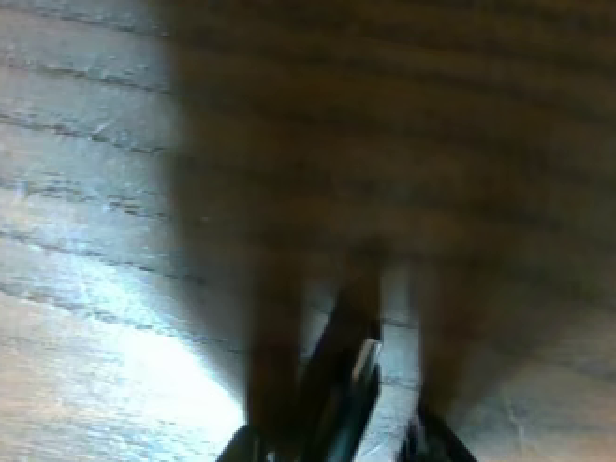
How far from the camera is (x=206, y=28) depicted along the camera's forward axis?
0.069 meters

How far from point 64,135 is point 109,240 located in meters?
0.015

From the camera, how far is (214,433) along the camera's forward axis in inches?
3.81

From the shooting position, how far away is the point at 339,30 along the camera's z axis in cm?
6.8

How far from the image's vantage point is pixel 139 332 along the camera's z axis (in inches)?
3.48

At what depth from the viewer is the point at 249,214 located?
0.258 feet

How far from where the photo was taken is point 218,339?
0.289 feet

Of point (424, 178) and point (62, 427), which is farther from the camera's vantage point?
point (62, 427)

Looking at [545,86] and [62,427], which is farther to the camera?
[62,427]

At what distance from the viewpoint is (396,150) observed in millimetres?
74

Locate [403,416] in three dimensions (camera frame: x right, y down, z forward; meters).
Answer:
(0.015, 0.029, 0.093)

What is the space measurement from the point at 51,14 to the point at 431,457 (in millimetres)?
72

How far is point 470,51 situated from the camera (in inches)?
2.67

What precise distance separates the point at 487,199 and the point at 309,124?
0.024 meters

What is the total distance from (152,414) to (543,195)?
0.067m

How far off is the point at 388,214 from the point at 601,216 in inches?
1.06

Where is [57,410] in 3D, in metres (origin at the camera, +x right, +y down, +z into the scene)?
(-0.040, 0.029, 0.097)

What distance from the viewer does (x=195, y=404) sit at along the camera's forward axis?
0.094m

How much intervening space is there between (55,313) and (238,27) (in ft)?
0.161

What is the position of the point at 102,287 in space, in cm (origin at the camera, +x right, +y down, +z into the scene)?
(-2.9, 0.8, 8.5)

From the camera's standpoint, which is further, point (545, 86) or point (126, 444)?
point (126, 444)
